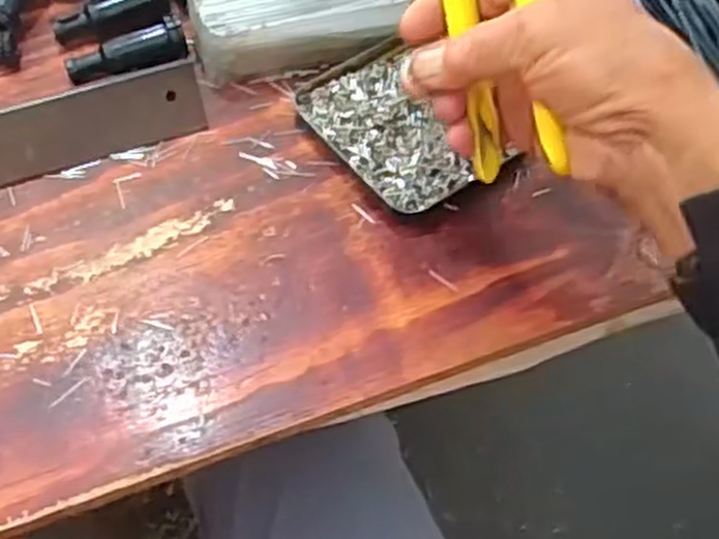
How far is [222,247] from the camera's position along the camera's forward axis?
38.3cm

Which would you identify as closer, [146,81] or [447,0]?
[447,0]

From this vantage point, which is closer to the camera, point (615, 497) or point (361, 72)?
point (361, 72)

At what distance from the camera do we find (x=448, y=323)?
382mm

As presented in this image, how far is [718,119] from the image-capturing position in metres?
0.307

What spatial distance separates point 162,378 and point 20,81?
0.618 ft

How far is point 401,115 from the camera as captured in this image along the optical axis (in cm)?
42.9

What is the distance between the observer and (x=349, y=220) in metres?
0.399

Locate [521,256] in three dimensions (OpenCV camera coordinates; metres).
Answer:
(0.075, -0.007, 0.404)

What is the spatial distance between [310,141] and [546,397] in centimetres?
74.5

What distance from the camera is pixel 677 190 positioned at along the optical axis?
1.019 ft

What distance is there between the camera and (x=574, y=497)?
1.065 m

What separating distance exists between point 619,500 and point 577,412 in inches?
4.33

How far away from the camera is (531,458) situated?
3.558ft

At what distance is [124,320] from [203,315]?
3.6 cm

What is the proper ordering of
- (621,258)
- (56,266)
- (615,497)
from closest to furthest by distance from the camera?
(56,266) → (621,258) → (615,497)

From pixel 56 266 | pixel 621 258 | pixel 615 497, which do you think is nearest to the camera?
pixel 56 266

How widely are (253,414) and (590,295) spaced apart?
0.165 metres

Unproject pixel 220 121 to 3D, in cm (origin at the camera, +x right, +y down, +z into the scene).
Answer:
(-7.3, -7.8, 42.0)

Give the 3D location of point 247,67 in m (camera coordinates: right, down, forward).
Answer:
(-0.060, -0.108, 0.429)

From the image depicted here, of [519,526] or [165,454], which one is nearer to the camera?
[165,454]

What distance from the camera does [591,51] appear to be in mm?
304

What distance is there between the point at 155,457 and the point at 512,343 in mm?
166
